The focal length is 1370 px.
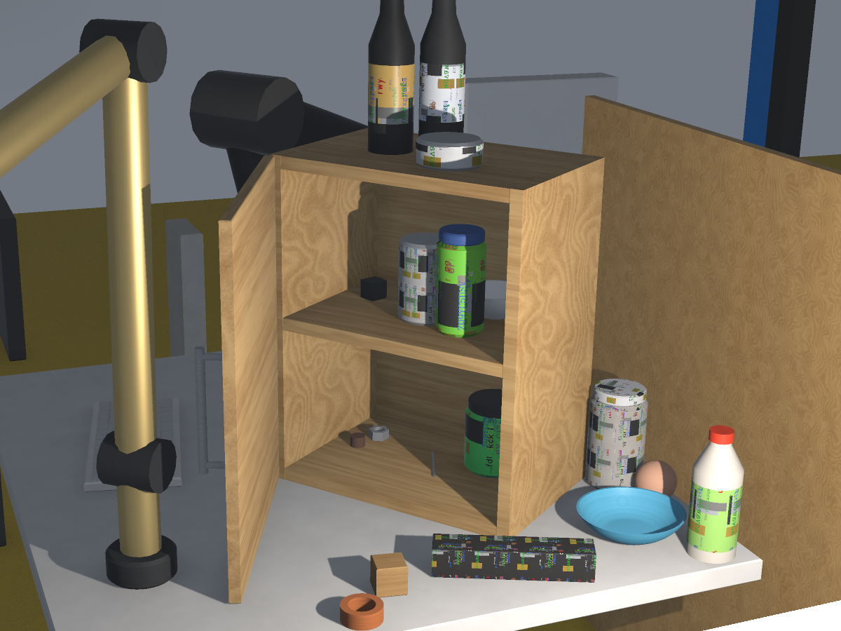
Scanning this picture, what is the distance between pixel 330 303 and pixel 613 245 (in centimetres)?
78.2

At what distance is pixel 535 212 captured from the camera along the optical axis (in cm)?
162.9

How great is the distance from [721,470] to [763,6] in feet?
11.324

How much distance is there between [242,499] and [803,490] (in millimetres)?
925

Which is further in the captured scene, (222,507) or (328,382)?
(328,382)

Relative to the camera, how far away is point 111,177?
4.845 feet

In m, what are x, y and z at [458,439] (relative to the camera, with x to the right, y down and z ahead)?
(0.056, 0.182, 1.997)

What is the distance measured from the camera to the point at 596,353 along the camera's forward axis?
259.8 cm

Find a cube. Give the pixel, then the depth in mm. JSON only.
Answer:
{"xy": [373, 288], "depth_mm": 1896}

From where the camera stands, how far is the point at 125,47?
1423 millimetres

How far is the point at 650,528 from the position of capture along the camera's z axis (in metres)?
1.767

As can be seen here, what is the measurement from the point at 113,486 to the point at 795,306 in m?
1.017

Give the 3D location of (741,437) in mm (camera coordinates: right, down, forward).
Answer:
(514, 195, 2186)

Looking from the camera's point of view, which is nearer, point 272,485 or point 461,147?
point 461,147

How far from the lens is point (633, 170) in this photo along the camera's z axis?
240.9cm

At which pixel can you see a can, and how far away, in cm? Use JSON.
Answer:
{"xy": [449, 151], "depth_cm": 167.3}

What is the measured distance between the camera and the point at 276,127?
189.3cm

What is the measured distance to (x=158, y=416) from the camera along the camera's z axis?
6.766 ft

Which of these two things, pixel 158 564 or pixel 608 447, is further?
pixel 608 447
